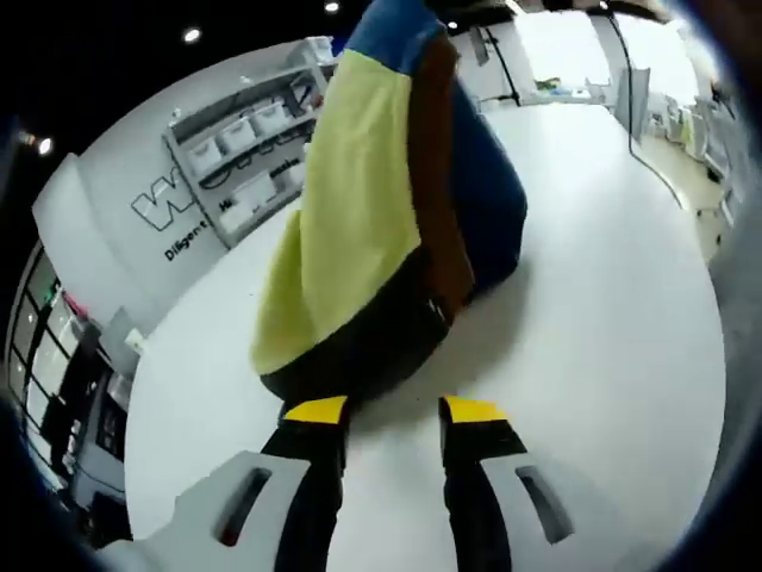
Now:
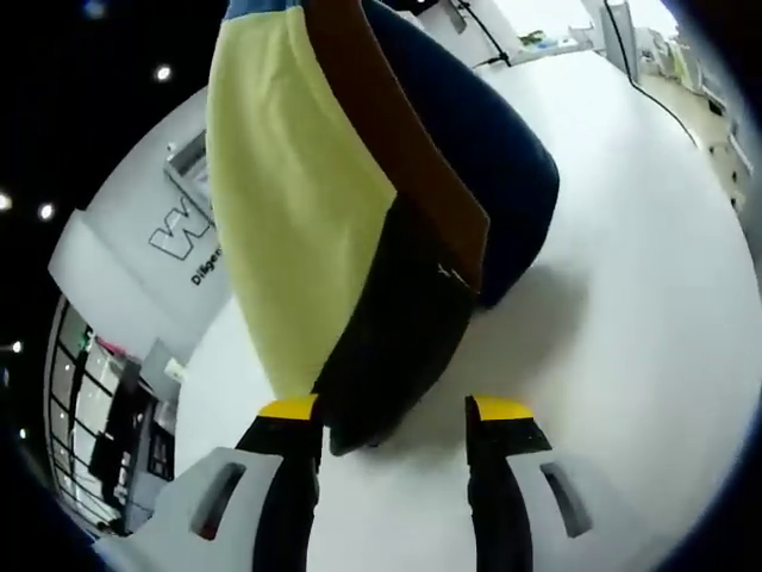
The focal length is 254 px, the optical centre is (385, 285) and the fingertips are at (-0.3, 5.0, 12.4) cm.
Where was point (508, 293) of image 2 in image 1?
[478, 298]
